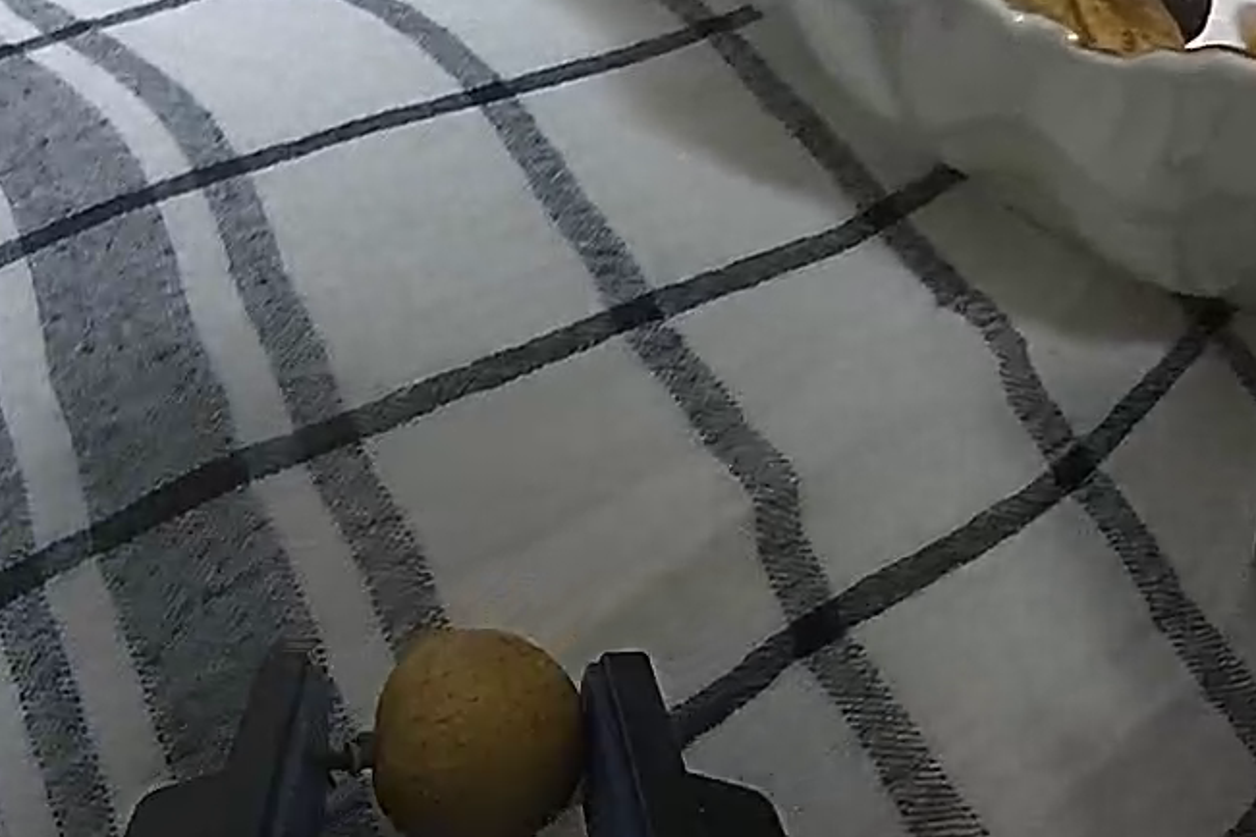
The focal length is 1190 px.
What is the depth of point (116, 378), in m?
0.175
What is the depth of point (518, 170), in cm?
20.7
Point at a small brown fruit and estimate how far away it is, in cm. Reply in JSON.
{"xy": [477, 741], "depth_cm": 11.0}
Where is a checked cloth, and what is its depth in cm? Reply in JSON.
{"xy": [81, 274], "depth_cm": 18.9}
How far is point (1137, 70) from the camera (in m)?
0.129
